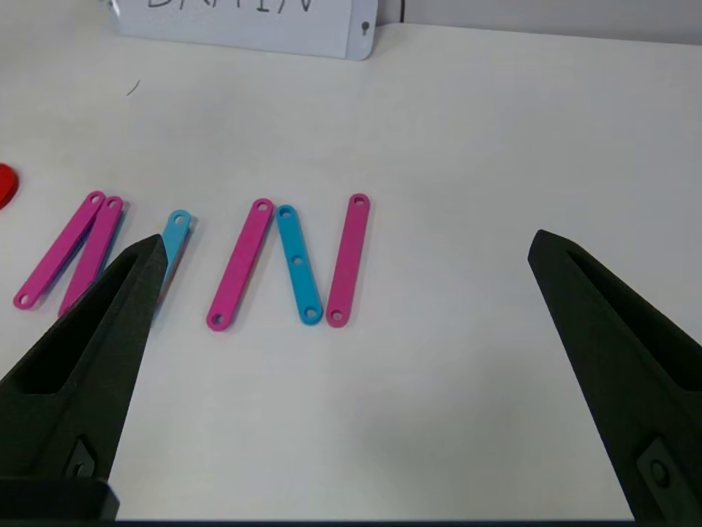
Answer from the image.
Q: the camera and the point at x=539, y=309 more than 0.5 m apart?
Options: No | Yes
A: No
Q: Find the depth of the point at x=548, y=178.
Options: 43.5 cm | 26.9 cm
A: 43.5 cm
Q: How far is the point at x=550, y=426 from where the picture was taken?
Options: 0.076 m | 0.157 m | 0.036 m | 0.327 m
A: 0.327 m
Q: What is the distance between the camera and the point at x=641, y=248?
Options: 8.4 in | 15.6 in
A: 15.6 in
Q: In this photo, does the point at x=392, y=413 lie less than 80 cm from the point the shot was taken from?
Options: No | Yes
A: Yes
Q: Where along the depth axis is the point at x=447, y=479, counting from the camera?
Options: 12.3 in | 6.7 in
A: 12.3 in
